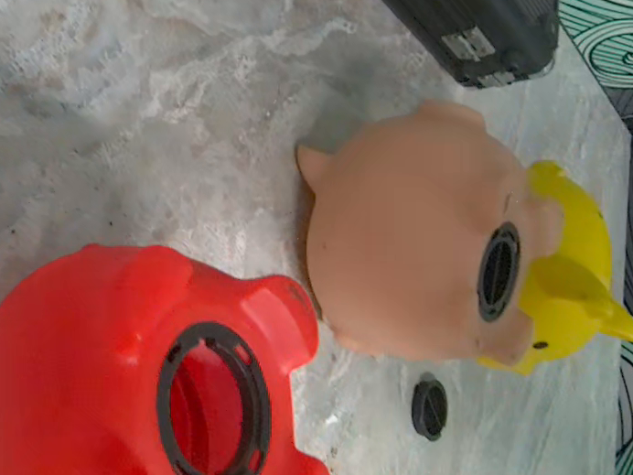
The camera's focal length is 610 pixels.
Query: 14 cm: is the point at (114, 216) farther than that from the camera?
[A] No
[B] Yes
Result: [B] Yes
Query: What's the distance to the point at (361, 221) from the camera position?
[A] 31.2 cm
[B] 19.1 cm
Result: [A] 31.2 cm
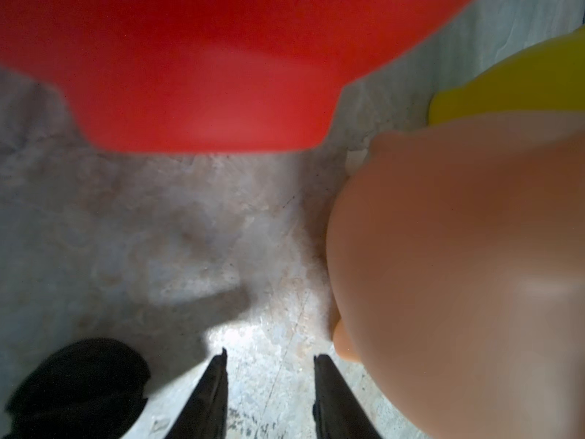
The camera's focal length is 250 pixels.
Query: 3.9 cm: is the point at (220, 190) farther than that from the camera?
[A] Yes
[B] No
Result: [A] Yes
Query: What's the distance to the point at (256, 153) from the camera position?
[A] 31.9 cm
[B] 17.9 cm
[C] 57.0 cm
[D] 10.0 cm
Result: [D] 10.0 cm
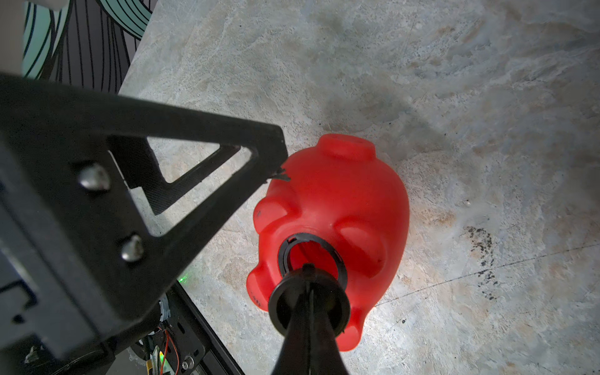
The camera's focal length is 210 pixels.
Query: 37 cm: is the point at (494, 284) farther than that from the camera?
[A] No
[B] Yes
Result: [A] No
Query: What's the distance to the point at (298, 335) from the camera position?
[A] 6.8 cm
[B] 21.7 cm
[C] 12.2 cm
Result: [A] 6.8 cm
